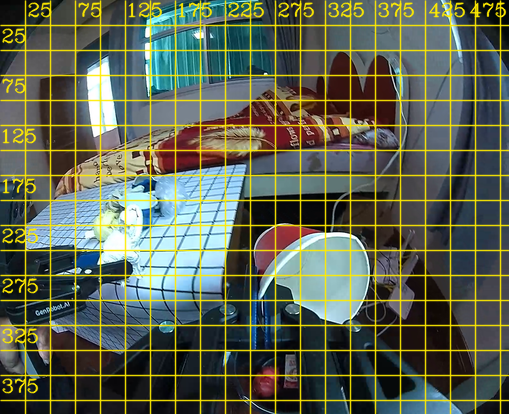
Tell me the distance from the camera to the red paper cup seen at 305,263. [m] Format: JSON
{"answer_m": 0.159}

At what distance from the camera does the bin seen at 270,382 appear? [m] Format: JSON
{"answer_m": 0.390}

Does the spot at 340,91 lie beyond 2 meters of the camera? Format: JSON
{"answer": false}

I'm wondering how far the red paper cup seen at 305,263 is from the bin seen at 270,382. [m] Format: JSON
{"answer_m": 0.458}

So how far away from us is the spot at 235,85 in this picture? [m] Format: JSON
{"answer_m": 1.769}

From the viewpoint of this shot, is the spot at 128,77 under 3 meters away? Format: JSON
{"answer": true}

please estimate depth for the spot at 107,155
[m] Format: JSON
{"answer_m": 0.744}

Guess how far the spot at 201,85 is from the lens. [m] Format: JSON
{"answer_m": 1.753}

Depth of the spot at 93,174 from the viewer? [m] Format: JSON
{"answer_m": 0.715}

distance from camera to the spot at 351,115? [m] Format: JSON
{"answer_m": 0.887}

